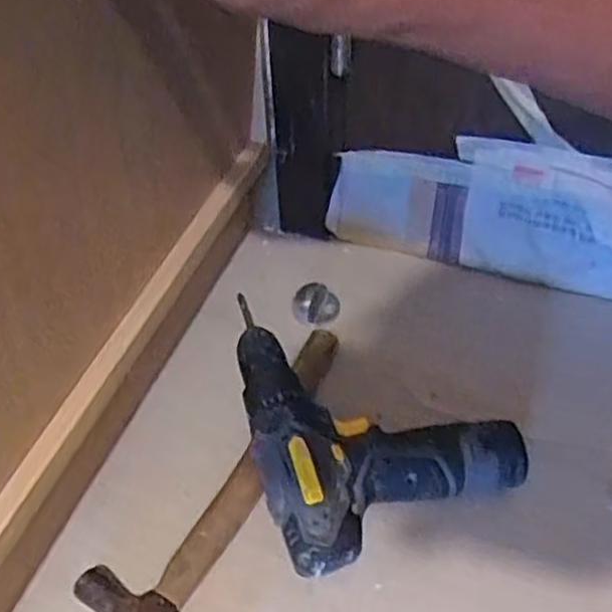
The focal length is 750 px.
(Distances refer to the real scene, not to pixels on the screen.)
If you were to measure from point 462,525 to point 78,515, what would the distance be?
288mm

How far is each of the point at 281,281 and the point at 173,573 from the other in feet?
0.97

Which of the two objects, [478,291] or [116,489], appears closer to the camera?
[116,489]

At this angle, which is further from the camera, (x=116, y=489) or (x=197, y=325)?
(x=197, y=325)

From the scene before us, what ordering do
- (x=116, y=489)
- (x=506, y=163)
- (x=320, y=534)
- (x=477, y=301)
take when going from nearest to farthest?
(x=320, y=534) → (x=116, y=489) → (x=506, y=163) → (x=477, y=301)

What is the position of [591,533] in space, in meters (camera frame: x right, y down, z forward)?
(0.210, 0.167, 0.549)

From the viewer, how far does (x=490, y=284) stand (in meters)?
0.72

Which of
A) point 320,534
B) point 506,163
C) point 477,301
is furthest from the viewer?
point 477,301

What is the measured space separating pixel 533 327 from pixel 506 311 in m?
0.03

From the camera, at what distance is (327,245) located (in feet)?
2.51

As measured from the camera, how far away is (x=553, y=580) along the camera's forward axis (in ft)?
1.73

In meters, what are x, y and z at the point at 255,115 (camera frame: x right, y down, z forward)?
(-0.044, -0.168, 0.658)

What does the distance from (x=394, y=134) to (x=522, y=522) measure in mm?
338

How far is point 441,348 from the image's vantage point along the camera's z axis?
0.67 m

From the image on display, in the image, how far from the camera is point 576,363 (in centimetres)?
65.9

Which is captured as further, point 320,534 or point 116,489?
point 116,489

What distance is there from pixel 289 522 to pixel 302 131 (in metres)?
0.35

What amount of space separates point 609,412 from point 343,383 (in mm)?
224

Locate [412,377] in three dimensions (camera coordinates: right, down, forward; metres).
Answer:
(0.092, 0.061, 0.644)

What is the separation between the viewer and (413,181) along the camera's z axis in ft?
2.23

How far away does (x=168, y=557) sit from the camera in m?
0.54

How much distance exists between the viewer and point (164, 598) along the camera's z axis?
507 mm

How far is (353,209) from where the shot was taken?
714 mm
